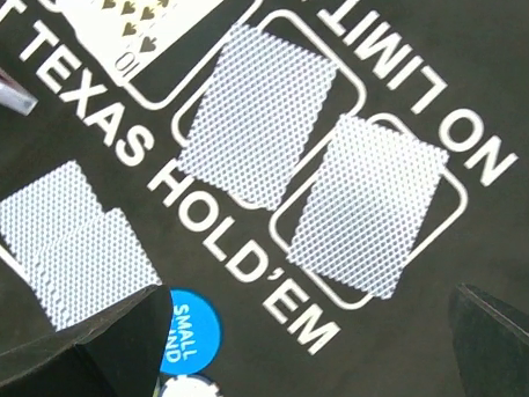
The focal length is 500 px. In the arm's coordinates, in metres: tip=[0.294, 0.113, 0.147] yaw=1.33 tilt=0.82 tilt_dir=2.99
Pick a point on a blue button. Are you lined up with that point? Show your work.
Blue button: at (193, 333)
Where the gripper would land if it went straight down: (331, 250)
Gap right in the picture ~ -0.079 m
Gap up in the picture ~ -0.048 m
Picture right, in the arm's axes = (cos(yaw), sin(yaw)) = (cos(1.33), sin(1.33)) = (0.238, 0.971)
Picture up, in the arm's axes = (-sin(yaw), cos(yaw)) = (-0.971, 0.238)
Move = gap right * picture right + gap up * picture up = -0.079 * (0.238, 0.971) + (-0.048) * (-0.971, 0.238) = (0.028, -0.088) m
Goal = tip + move = (0.294, 0.113) + (0.028, -0.088) = (0.322, 0.025) m
Distance to move = sqrt(0.028**2 + (-0.088)**2) = 0.092 m
Lined up (within 0.02 m)? 0.092 >= 0.02, so no
